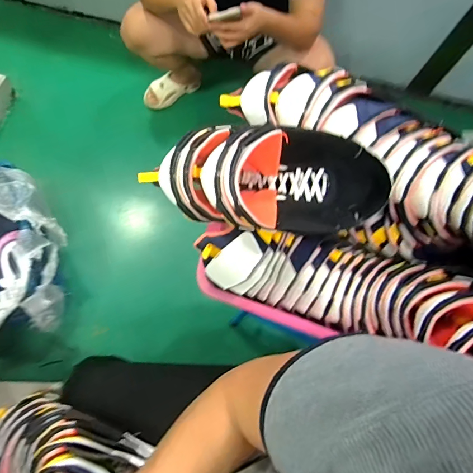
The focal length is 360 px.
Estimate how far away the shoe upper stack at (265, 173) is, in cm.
55.7
